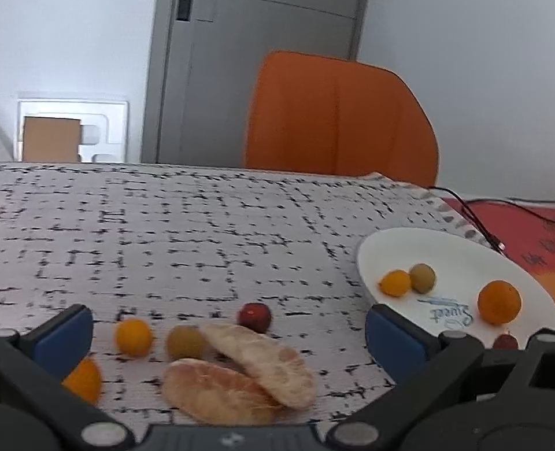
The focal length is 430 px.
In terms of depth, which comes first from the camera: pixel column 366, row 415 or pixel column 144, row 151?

pixel column 366, row 415

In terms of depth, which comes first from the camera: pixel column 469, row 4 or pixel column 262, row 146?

pixel column 262, row 146

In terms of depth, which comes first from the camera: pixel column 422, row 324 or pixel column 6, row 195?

pixel column 422, row 324

